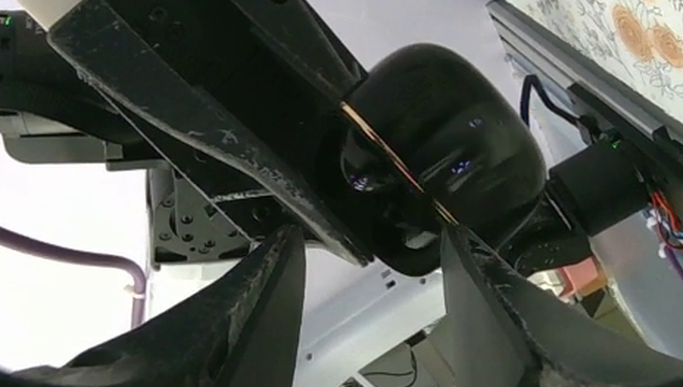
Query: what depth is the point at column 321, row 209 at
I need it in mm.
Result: Approx. 171mm
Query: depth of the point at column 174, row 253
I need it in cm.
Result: Approx. 35.8cm
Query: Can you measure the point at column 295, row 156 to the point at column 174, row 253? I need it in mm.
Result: Approx. 199mm
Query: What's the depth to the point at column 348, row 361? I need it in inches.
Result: Approx. 20.2in
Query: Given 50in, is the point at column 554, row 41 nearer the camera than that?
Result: Yes
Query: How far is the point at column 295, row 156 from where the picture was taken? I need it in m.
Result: Approx. 0.181m
